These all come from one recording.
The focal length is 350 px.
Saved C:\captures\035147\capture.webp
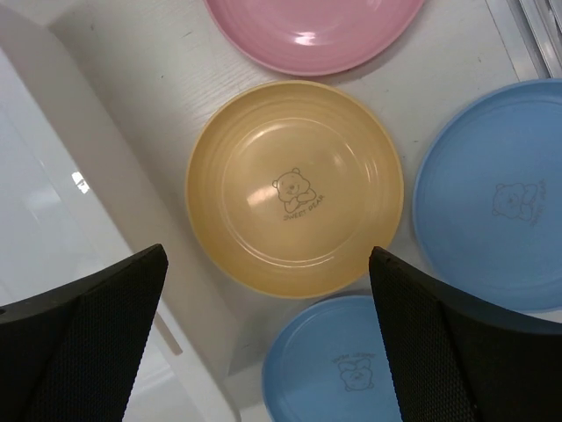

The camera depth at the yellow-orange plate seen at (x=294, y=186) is 33.3 centimeters.
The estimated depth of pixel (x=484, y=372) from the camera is 6.5 centimeters.
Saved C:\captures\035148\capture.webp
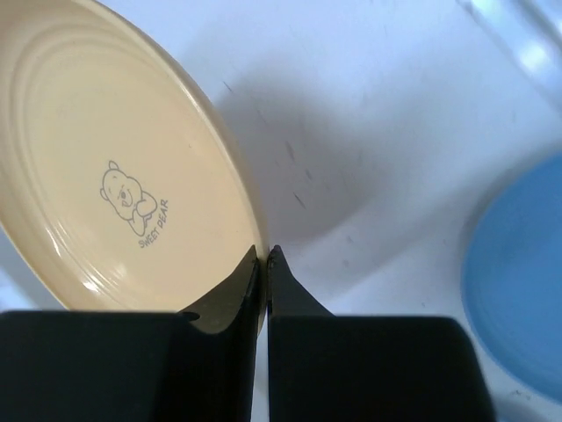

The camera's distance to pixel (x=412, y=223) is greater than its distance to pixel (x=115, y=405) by 24.7 centimeters.
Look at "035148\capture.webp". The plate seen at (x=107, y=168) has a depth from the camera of 18.4 centimeters.
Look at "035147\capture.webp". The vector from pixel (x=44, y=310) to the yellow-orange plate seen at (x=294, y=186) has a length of 27.0 centimeters.
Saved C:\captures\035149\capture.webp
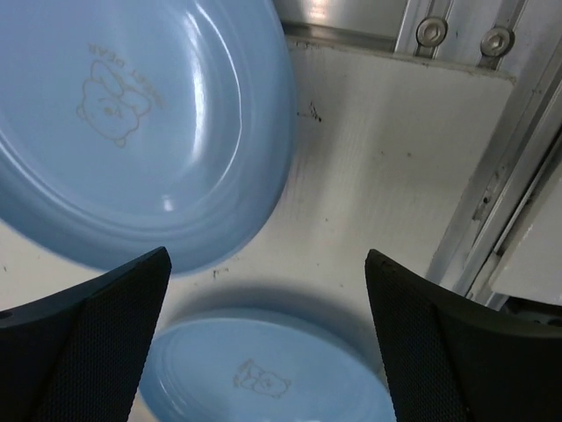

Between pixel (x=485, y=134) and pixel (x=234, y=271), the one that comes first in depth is pixel (x=485, y=134).
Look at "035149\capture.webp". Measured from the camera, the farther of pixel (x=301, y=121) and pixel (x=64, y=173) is pixel (x=64, y=173).
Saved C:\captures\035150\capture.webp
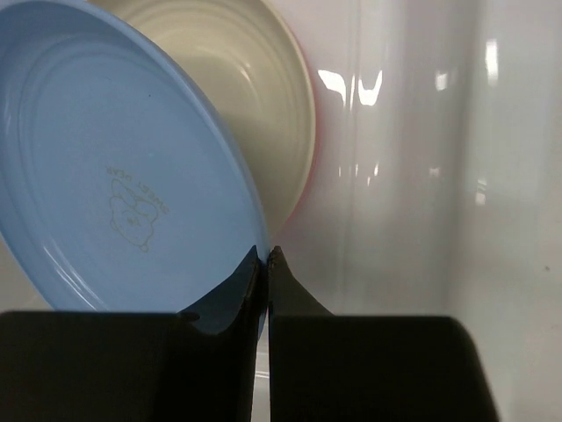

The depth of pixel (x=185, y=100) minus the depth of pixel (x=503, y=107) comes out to -8.0 centimeters.
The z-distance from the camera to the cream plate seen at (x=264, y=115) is 23.4 centimeters.
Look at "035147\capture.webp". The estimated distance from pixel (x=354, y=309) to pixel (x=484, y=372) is 28.7 centimeters.
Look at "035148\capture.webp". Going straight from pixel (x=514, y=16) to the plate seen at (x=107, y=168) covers 27.7 centimeters.
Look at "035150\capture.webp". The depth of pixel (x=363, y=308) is 27.1 centimeters.
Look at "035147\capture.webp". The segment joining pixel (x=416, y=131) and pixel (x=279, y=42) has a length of 14.9 centimeters.
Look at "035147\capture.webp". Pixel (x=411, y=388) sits 10.1 centimeters from the camera.
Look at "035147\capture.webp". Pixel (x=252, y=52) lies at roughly 31.8 centimeters from the camera.
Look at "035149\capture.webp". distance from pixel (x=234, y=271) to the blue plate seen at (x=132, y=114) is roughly 11.1 centimeters
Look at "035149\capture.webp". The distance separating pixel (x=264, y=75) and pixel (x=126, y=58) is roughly 6.9 centimeters.
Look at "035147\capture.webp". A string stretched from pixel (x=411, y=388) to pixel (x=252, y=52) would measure 30.4 centimeters.
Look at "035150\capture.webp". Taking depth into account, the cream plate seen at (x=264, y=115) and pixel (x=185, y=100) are 9.4 centimeters apart.
